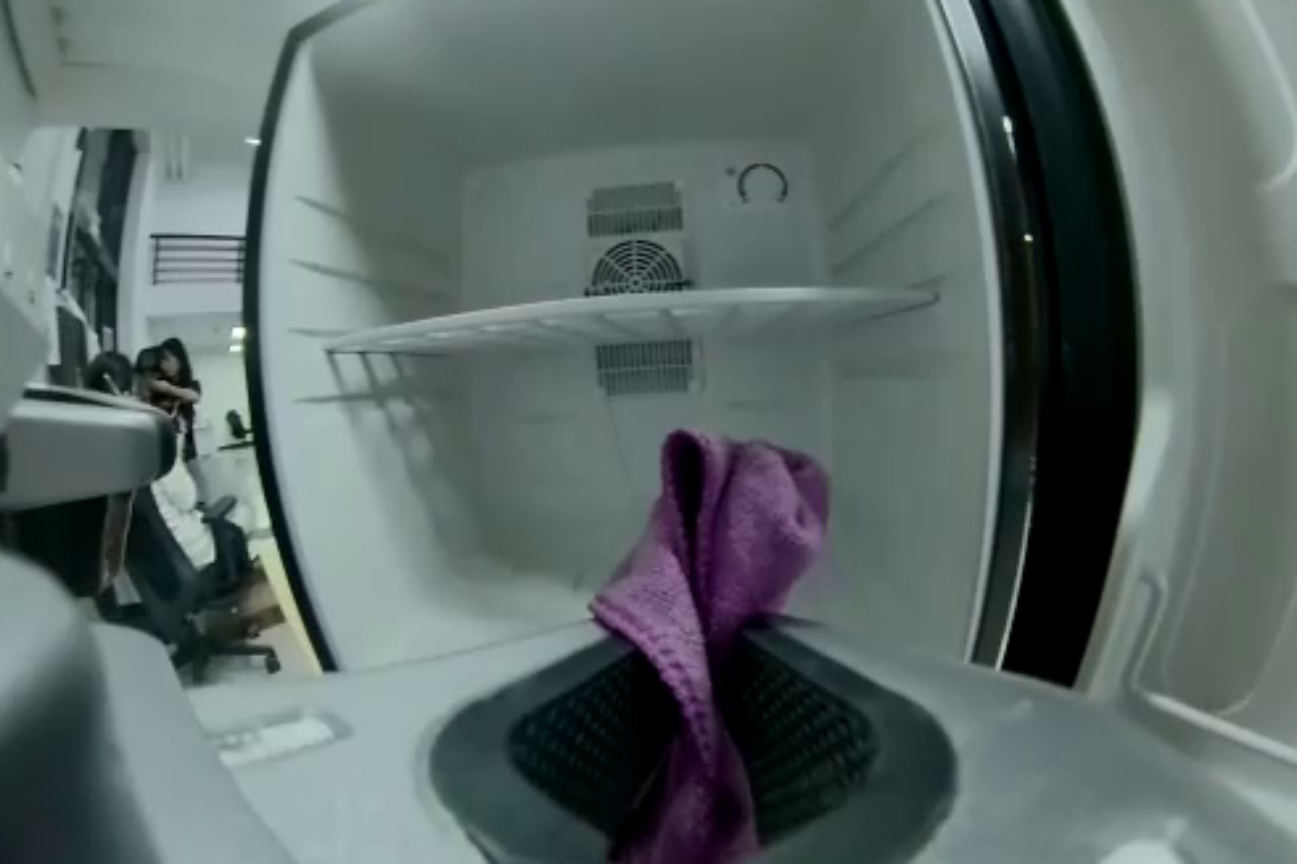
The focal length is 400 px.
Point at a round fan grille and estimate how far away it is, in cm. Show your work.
Pixel: (632, 268)
Endpoints: (596, 268), (678, 263)
Size in pixels = sqrt((678 - 596)^2 + (268 - 263)^2) = 82 px
Actual size ≈ 7.5 cm
Depth = focal length * actual size / size in pixels = 400 * 7.5 / 82 = 36.6 cm
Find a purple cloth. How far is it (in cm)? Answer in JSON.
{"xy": [738, 516], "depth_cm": 9.5}
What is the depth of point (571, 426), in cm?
36.7
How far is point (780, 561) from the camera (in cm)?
9.4
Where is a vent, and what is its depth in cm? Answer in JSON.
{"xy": [651, 207], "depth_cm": 34.6}
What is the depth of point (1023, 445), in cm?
15.4
